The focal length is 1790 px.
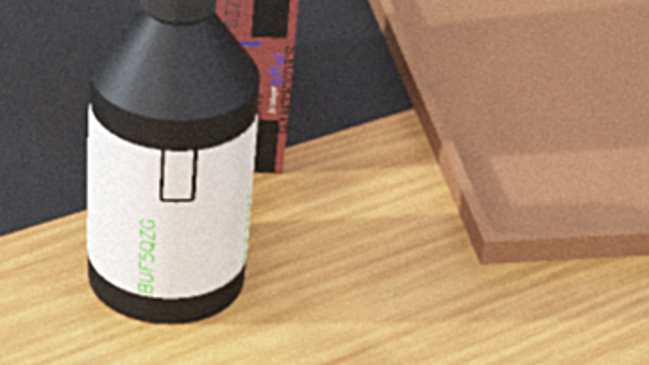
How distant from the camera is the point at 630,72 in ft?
3.093

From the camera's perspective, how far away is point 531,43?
37.71 inches

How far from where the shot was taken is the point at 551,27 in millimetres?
974

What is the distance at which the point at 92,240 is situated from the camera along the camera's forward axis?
749 mm

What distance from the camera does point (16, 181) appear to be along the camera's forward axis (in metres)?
0.824

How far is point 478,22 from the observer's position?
971mm

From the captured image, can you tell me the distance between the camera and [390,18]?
3.106ft

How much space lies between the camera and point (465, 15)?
977mm
